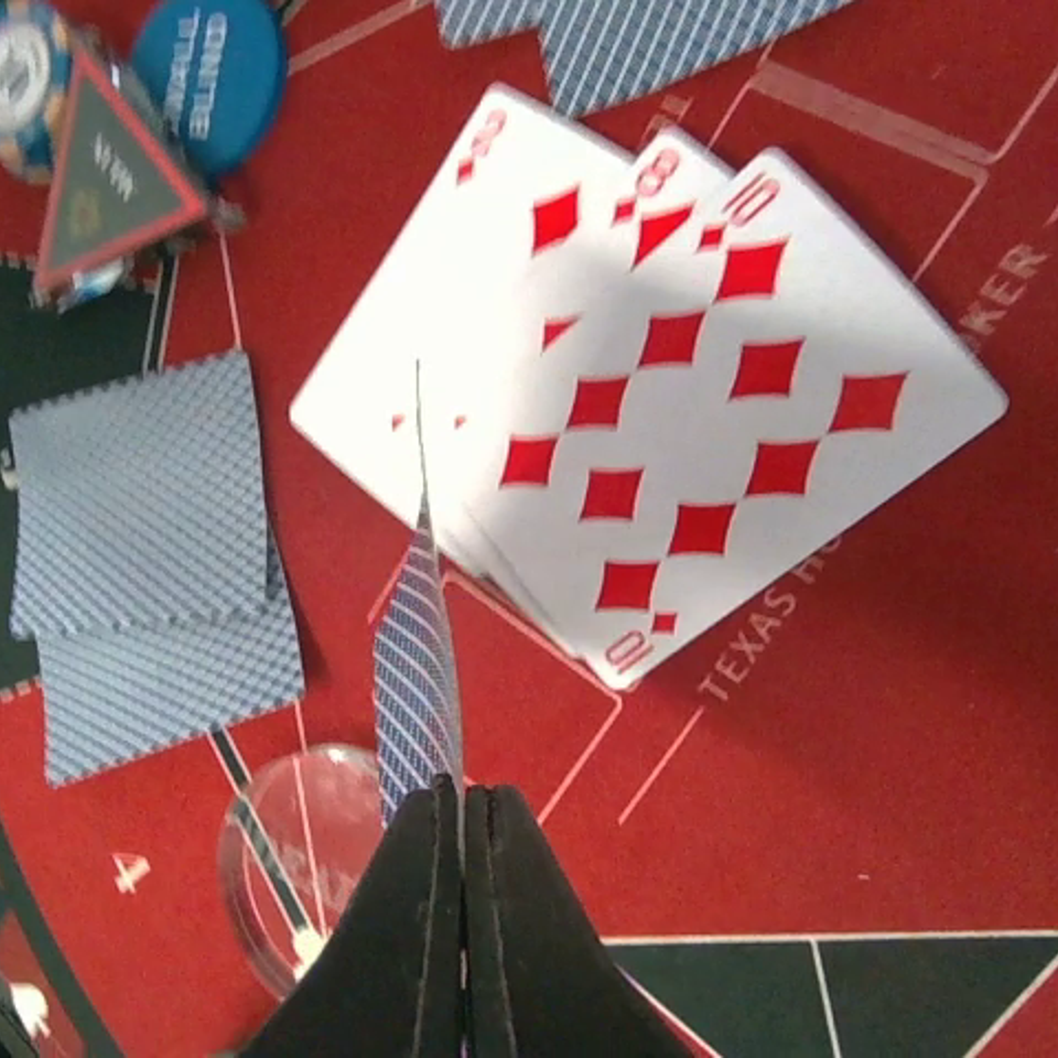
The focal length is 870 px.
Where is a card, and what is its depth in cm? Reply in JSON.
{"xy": [761, 384], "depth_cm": 15.3}
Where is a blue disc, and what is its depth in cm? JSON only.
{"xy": [208, 56], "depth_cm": 20.8}
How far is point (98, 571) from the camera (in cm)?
22.4
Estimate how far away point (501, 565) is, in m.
0.177
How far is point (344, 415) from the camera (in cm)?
19.5
